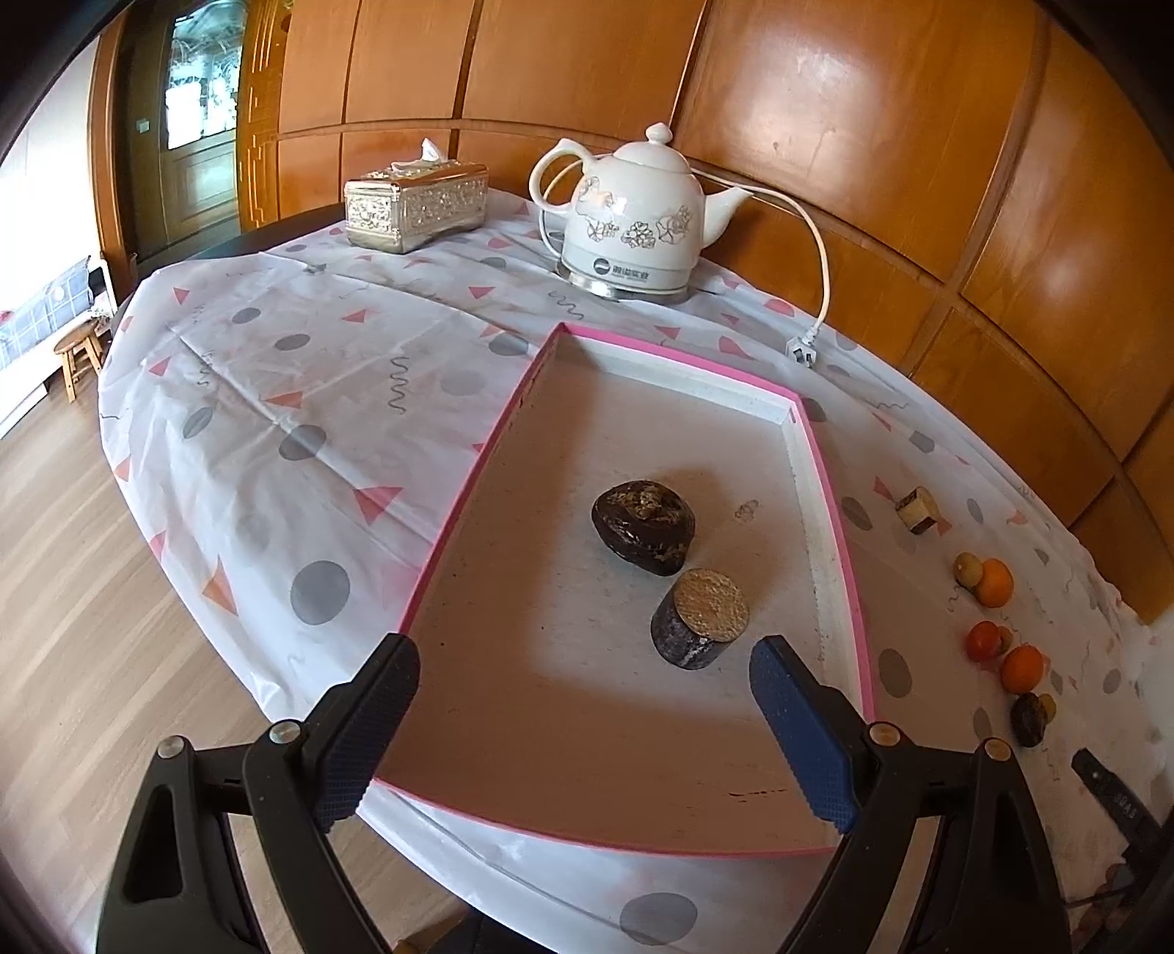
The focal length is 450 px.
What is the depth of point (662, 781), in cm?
14.4
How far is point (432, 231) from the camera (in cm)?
45.7
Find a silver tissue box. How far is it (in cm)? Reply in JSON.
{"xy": [405, 203], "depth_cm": 39.6}
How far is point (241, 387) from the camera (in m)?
0.241
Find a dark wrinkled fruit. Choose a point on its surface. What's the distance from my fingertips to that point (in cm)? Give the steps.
Where the fingertips would meet: pixel (582, 627), depth ≈ 13.1 cm
Dark wrinkled fruit: pixel (646, 525), depth ≈ 19.3 cm
Forward = object depth - fingertip depth = 19.3 - 13.1 = 6.2 cm
Right of the fingertips ≈ 2.7 cm
Down from the fingertips ≈ -2.8 cm
Total distance = √(forward² + right² + down²) = √(6.2² + 2.7² + (-2.8)²) = 7.3 cm
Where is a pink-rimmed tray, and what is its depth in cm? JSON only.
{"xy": [548, 720], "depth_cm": 15.4}
